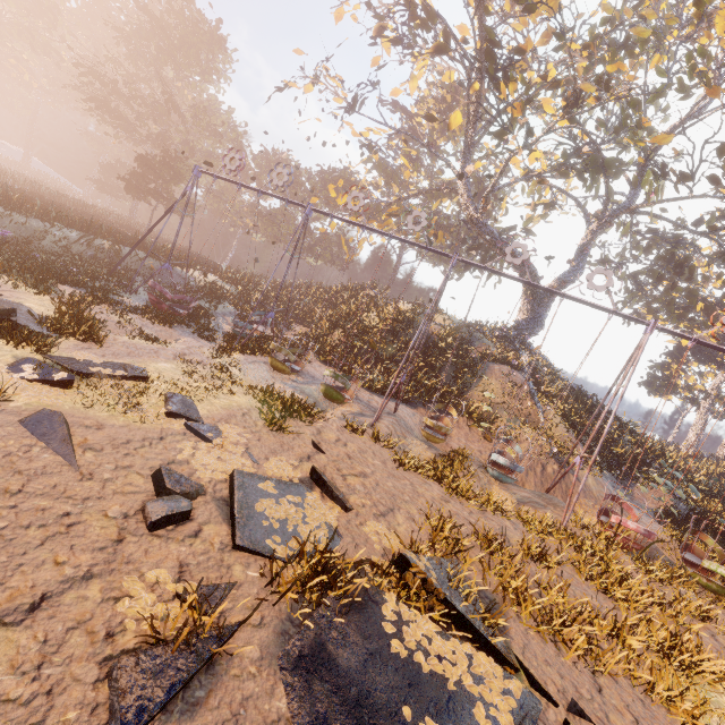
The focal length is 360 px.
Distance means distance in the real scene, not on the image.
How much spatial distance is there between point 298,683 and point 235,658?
640 millimetres

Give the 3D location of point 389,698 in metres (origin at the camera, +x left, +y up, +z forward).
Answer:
(-0.26, -3.23, 3.49)

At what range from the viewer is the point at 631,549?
9914 mm

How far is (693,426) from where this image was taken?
125ft

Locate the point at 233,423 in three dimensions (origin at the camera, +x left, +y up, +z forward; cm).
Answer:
(285, -134, 803)

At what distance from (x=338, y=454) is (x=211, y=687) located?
557 cm

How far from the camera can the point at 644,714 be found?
4.76m

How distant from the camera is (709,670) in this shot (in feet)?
19.1

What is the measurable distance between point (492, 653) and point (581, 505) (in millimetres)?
11867

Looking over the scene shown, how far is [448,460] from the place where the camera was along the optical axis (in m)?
11.5

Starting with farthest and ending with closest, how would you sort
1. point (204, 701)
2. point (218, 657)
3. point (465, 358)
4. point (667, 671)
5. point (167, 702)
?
point (465, 358)
point (667, 671)
point (218, 657)
point (204, 701)
point (167, 702)

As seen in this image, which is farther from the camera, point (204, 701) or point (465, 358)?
point (465, 358)

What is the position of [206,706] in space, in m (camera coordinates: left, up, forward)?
(1.28, -2.83, 2.98)

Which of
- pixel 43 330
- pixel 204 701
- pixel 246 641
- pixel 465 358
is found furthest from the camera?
pixel 465 358

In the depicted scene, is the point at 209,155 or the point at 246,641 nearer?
the point at 246,641

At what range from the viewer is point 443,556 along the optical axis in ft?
19.4

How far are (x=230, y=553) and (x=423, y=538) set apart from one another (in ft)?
11.7

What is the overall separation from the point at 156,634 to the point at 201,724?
86cm

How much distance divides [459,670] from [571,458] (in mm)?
13817

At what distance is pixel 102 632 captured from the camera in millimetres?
3191

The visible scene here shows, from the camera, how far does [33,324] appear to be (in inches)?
335

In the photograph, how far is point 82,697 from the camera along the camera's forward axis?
273 centimetres

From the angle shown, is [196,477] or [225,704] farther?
[196,477]
